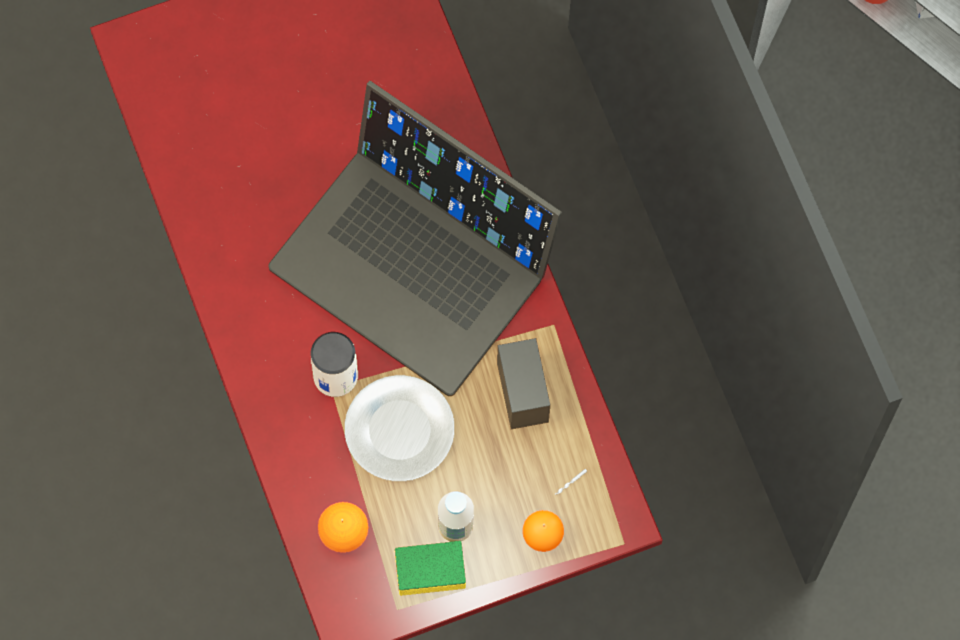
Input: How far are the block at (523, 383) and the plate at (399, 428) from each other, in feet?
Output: 0.7 feet
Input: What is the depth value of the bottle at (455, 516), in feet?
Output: 15.0 feet
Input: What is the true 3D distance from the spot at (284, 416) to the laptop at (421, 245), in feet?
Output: 1.1 feet
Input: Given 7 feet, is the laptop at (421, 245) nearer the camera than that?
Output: no
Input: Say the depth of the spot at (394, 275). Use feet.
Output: 15.7 feet
